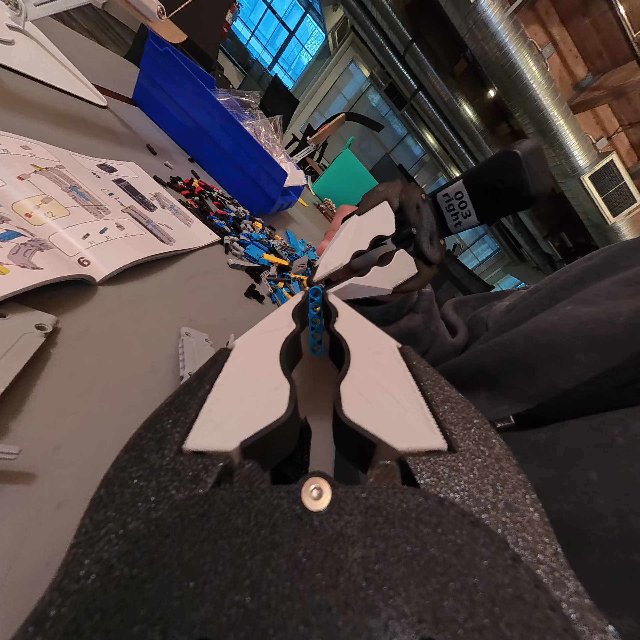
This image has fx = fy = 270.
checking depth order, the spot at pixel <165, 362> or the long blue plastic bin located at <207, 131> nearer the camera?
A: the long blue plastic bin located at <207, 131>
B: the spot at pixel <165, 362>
B
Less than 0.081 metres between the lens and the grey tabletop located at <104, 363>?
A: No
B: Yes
A
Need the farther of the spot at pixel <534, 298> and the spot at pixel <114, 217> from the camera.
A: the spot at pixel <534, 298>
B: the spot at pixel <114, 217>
A
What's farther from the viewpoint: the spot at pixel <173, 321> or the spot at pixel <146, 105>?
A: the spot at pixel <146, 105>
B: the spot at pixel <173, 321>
A
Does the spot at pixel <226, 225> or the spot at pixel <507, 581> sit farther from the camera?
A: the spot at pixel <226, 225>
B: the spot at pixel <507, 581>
A
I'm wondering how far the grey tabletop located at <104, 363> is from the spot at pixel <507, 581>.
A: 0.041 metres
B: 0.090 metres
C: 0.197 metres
C
